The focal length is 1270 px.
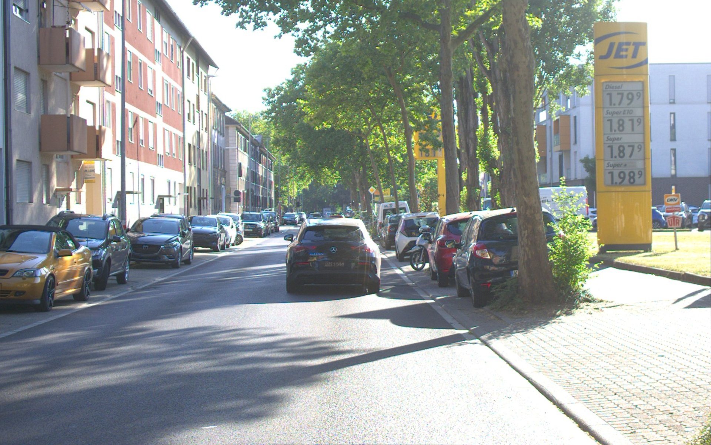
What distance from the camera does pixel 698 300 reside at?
18.7m

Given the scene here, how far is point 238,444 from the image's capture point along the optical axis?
8.29 meters

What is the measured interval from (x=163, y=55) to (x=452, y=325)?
164ft

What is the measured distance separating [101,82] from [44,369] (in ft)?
112

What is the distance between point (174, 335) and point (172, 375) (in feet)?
13.5

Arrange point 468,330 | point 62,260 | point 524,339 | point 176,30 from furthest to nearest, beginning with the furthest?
1. point 176,30
2. point 62,260
3. point 468,330
4. point 524,339

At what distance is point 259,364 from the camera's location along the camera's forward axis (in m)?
12.4

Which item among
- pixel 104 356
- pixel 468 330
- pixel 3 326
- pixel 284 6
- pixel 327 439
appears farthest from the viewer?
pixel 284 6

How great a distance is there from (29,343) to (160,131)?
4842 cm

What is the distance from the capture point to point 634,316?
16.9 m

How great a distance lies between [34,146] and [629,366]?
28436 mm

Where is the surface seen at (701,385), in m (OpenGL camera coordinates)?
(2.87, -1.37, -10.47)

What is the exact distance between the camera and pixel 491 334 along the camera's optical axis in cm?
1602

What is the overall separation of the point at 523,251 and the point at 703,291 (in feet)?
10.8

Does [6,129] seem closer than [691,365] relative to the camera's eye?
No

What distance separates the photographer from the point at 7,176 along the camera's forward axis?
35.2 m

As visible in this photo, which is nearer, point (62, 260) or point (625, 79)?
point (62, 260)

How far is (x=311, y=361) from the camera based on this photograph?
12820mm

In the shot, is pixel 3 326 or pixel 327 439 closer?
pixel 327 439

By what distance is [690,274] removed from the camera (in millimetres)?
23309

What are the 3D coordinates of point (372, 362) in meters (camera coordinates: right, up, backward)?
(0.20, -1.46, -12.95)

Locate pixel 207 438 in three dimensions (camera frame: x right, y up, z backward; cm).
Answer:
(-96, -145, -839)

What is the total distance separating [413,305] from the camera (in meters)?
21.1
